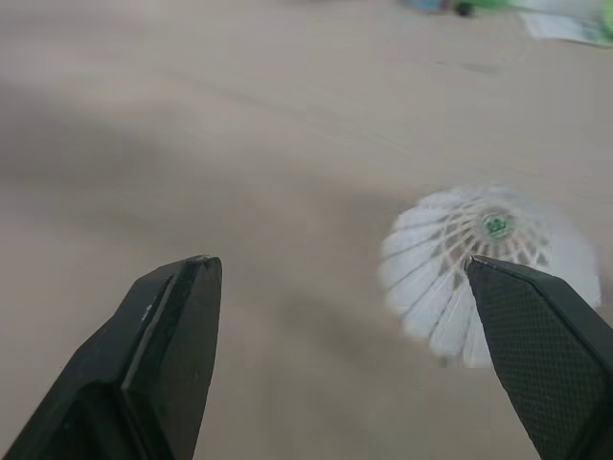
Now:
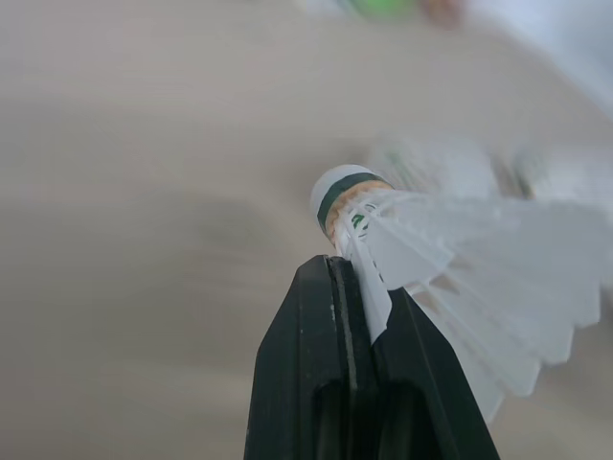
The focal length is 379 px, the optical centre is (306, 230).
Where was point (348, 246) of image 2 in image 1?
moved
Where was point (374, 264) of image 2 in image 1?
moved
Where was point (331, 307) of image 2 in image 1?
on the gripper
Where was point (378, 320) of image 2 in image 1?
moved
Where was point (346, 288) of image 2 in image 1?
on the gripper
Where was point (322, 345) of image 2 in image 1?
on the gripper
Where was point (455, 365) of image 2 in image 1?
on the gripper
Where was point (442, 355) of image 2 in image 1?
on the gripper
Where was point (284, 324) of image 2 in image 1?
on the gripper
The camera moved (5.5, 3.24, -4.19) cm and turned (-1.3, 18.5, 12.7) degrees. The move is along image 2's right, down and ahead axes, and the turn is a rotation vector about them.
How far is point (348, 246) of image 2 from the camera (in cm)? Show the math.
Same point in image 1: it moved, so can't triangulate
Estimated depth ≈ 9.1 cm
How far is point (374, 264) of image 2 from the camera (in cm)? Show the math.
Same point in image 1: it moved, so can't triangulate
Estimated depth ≈ 8.2 cm
